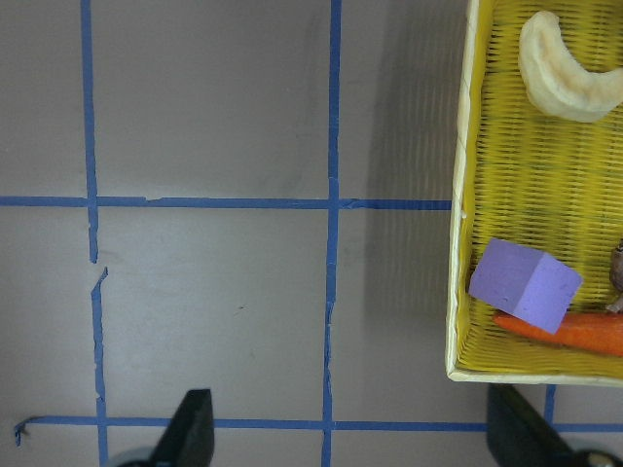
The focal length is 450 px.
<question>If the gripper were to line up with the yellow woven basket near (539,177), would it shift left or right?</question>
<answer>right</answer>
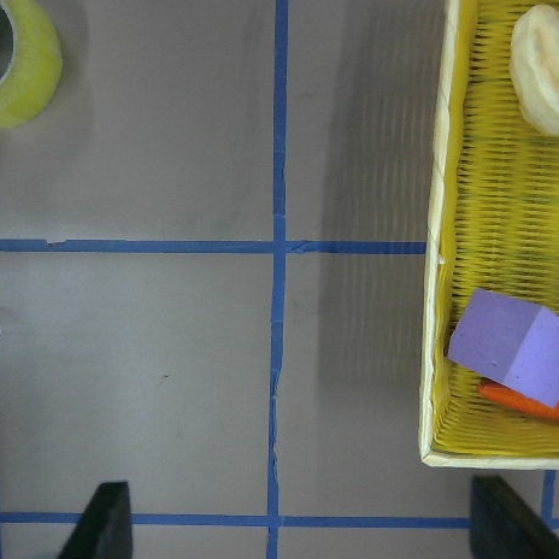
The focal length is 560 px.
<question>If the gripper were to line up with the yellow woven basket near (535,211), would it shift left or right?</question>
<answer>right</answer>
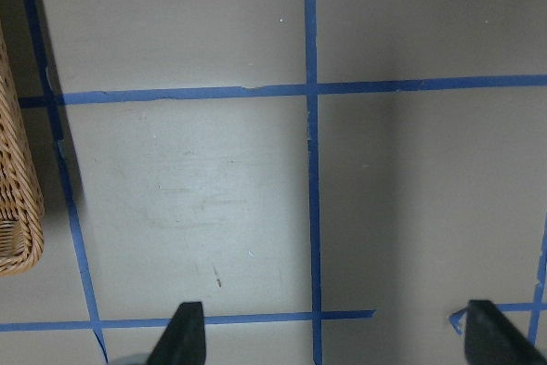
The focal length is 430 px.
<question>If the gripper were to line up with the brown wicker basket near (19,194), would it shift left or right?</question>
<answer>left</answer>
